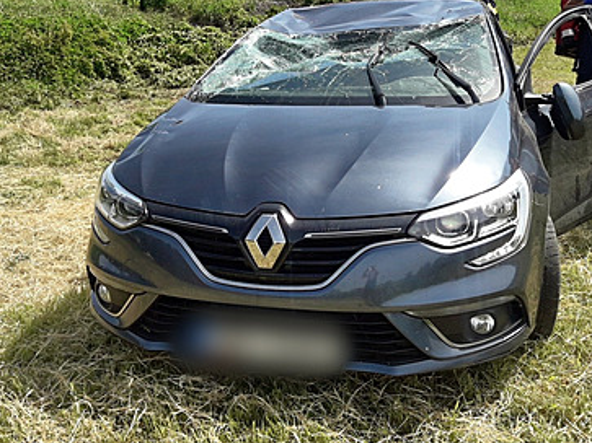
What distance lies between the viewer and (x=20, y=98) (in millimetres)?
7700

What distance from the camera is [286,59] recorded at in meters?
3.75

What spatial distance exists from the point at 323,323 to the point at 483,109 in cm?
118

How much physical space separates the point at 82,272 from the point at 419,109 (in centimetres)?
204

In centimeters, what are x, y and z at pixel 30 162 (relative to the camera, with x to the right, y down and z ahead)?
(-226, -51, 624)

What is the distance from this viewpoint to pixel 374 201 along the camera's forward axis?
2450 mm

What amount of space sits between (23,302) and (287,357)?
68.4 inches

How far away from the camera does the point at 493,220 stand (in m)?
2.52

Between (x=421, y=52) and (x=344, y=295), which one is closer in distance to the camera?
(x=344, y=295)

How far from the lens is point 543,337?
10.2 feet

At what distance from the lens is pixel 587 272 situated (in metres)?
3.81

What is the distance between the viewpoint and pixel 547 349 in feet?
9.99

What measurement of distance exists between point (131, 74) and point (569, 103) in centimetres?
638

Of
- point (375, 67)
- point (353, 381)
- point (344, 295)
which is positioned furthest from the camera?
point (375, 67)

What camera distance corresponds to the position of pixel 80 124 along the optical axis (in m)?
7.19

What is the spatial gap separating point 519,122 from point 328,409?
1.39 meters

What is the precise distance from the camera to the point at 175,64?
931 centimetres

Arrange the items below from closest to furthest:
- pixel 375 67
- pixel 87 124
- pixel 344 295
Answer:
1. pixel 344 295
2. pixel 375 67
3. pixel 87 124

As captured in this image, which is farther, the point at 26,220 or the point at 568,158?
the point at 26,220

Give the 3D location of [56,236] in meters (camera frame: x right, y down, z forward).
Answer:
(-1.47, 0.09, 4.50)

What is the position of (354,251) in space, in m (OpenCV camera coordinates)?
(0.19, 0.10, 2.41)

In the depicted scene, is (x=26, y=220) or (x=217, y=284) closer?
(x=217, y=284)

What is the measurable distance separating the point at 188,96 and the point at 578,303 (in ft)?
6.75
